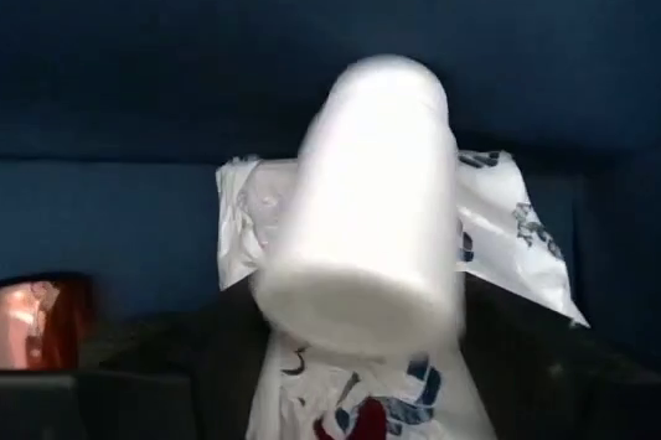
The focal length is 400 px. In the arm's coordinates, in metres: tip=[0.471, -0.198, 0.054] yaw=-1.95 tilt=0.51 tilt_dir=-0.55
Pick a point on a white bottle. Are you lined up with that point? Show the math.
White bottle: pixel (357, 285)
Where the gripper would land: (358, 286)
Error right in the picture: about -0.007 m
Error up in the picture: about 0.001 m
Picture right, in the arm's axes = (cos(yaw), sin(yaw)) = (cos(-1.95), sin(-1.95)) = (-0.370, -0.929)
Picture up, in the arm's axes = (-sin(yaw), cos(yaw)) = (0.929, -0.370)
Move = error right * picture right + error up * picture up = -0.007 * (-0.370, -0.929) + 0.001 * (0.929, -0.370) = (0.004, 0.006) m
New position = tip + move = (0.471, -0.198) + (0.004, 0.006) = (0.475, -0.192) m
Length of the move = sqrt(0.004^2 + 0.006^2) = 0.007 m
Lined up (within 0.02 m)? 0.007 < 0.02, so yes
